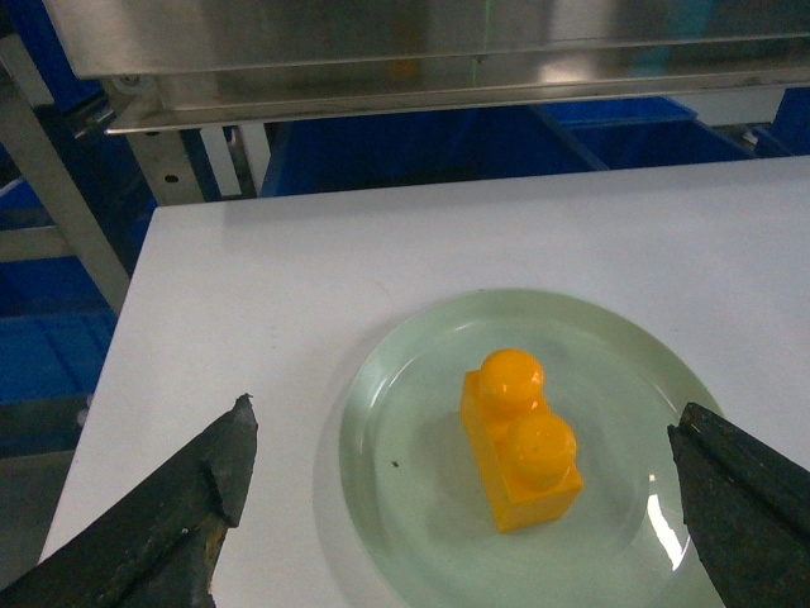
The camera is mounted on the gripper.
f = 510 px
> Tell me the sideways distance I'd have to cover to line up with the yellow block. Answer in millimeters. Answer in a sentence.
Measured left/right from the fingertips, the yellow block sits 32 millimetres to the right.
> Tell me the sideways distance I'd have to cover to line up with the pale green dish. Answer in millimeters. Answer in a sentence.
Measured left/right from the fingertips, the pale green dish sits 79 millimetres to the right.
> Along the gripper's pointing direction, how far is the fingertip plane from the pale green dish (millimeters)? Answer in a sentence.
The forward distance from the fingertips along the tool axis to the pale green dish is 60 millimetres.
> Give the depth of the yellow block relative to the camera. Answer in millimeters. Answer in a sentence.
By my estimate, the yellow block is 190 millimetres from the camera.
